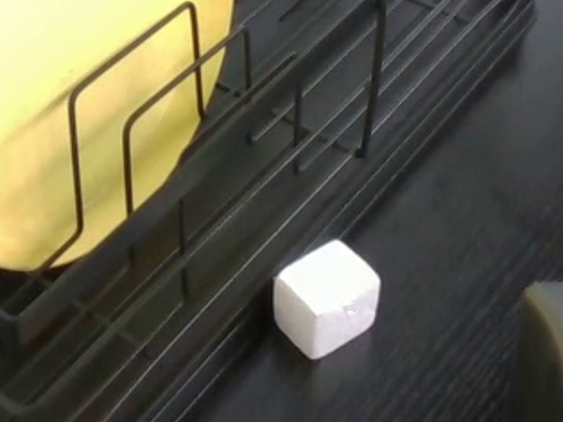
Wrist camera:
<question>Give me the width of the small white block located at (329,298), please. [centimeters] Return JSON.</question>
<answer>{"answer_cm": 4.9}</answer>
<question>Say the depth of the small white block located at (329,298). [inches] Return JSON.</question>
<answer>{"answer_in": 18.4}</answer>
